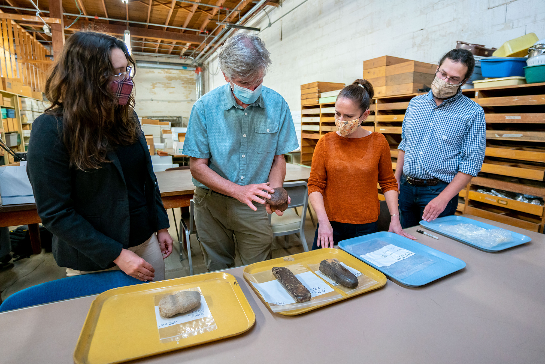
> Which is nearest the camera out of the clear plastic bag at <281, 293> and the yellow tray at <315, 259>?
the clear plastic bag
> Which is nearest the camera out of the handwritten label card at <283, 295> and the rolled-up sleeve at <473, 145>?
the handwritten label card
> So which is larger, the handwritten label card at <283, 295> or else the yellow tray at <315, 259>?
the yellow tray
